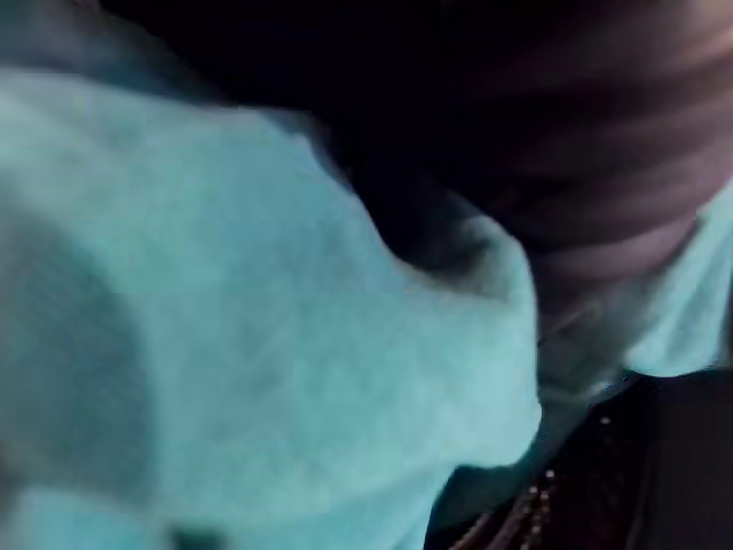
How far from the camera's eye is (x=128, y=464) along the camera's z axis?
4.2cm

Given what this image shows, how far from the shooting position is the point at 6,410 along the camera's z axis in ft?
0.117

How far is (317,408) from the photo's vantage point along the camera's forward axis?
0.160 ft

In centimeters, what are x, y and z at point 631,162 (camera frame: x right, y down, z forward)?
(4.0, -1.9, 5.4)

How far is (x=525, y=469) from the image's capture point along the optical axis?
0.394 feet

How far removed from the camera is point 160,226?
4.2 cm

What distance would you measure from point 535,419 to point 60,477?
72mm

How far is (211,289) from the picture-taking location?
0.045 metres

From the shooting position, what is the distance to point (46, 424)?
38 mm

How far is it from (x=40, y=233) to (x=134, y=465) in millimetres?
29

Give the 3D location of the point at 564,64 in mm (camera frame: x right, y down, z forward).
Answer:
(22, -26, 41)

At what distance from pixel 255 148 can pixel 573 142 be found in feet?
0.162

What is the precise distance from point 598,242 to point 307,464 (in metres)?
0.060

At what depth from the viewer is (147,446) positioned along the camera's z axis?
43mm

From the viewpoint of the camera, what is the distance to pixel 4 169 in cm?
3.5

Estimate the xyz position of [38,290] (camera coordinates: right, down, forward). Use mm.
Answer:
(-36, 1, 37)

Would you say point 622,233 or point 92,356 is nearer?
point 92,356

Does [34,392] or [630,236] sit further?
[630,236]

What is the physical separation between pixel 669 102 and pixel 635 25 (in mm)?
13

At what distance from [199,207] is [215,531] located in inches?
1.67
